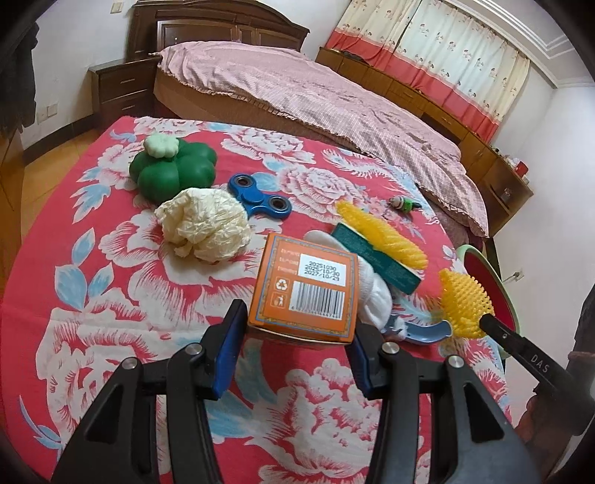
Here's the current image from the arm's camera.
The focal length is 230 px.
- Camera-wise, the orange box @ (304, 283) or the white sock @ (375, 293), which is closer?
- The orange box
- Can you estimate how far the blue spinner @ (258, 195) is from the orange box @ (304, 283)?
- ~14.5 centimeters
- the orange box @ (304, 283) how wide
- ~4.4 centimeters
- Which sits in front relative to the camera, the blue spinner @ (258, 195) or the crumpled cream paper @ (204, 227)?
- The crumpled cream paper
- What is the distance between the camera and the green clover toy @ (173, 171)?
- ~17.8 centimeters
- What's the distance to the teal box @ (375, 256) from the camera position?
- ~17.7 centimeters
